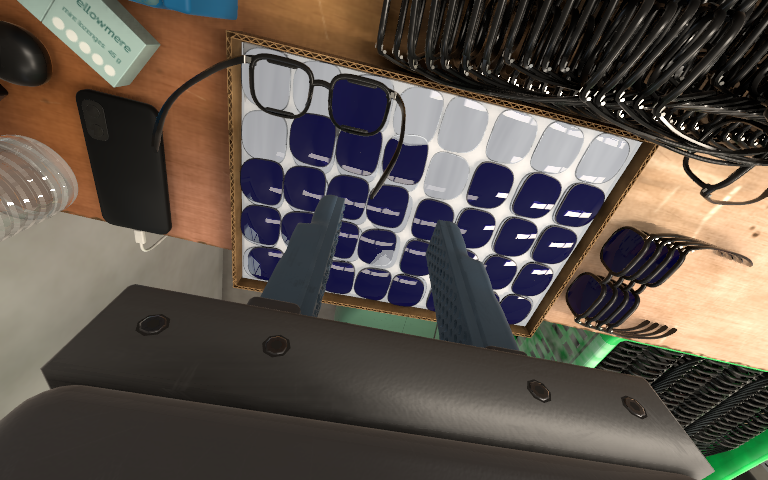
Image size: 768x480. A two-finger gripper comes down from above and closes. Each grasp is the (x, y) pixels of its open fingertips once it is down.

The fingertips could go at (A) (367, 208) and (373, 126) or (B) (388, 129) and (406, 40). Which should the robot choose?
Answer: A

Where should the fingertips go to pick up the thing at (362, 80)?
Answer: [[359, 147], [410, 182]]

